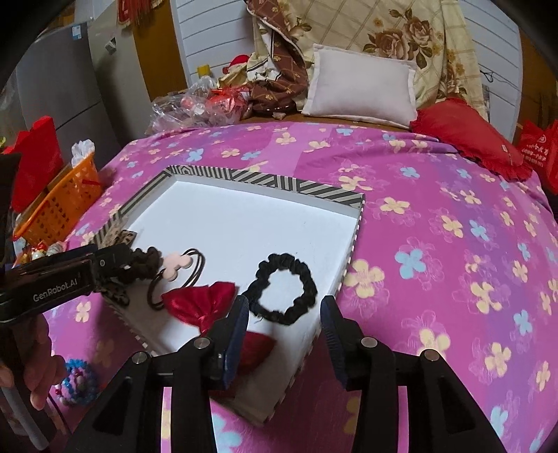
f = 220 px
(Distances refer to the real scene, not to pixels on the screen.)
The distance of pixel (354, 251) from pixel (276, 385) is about 5.8 in.
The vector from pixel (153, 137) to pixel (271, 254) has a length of 29.4 in.
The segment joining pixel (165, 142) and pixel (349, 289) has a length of 27.6 in.
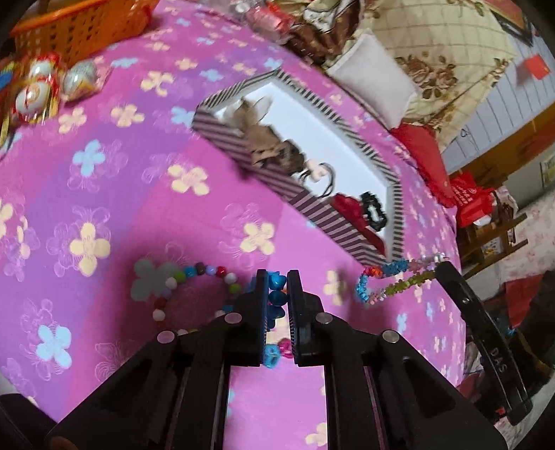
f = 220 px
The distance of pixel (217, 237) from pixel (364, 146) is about 13.1 in.
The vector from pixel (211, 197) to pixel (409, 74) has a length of 45.5 in.
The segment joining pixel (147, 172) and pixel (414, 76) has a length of 47.2 in.
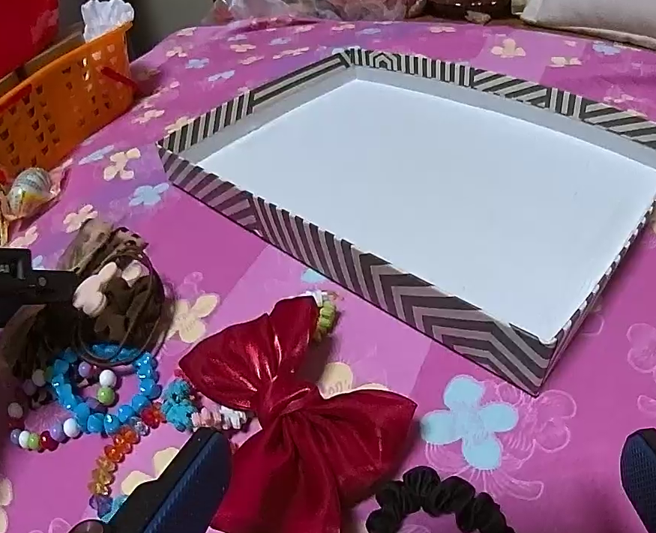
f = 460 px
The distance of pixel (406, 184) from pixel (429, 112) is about 4.5 in.
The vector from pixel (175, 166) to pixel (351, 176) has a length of 5.3 in.
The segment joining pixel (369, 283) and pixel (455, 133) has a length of 7.2 in.
